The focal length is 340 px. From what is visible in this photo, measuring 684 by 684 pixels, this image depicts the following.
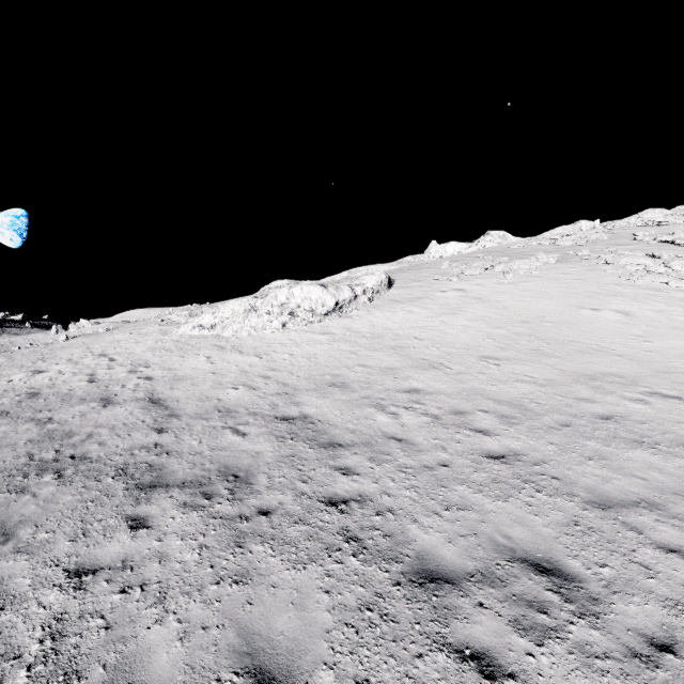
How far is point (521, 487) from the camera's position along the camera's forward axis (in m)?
7.12

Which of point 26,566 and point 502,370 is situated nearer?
point 26,566

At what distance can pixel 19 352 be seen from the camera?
2636 cm

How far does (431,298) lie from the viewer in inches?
905

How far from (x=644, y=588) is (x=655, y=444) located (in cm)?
506

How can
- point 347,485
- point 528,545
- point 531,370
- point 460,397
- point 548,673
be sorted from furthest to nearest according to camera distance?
point 531,370 > point 460,397 > point 347,485 > point 528,545 > point 548,673

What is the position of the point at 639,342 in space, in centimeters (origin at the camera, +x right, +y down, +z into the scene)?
(1261, 2, 1449)

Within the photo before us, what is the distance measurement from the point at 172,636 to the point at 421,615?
3.19m

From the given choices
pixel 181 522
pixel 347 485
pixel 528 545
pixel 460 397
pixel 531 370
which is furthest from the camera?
pixel 531 370

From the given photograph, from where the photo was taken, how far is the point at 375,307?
2314cm

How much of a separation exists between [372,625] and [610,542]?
433 cm

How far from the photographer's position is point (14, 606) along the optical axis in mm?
4699

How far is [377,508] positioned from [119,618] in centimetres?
420

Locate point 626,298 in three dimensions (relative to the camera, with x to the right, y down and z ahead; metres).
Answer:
(15.68, -2.38, 18.83)

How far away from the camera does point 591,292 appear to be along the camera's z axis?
20234 mm

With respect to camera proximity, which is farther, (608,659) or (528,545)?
(528,545)

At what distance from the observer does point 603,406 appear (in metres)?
10.3

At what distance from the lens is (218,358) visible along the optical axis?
17594 mm

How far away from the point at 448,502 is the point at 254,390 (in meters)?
8.33

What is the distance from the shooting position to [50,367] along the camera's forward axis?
19.5m

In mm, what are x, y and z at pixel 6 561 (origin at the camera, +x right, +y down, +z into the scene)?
(-5323, 3489, 5434)

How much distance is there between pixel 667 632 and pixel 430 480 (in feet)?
12.6

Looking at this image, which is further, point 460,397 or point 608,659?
point 460,397
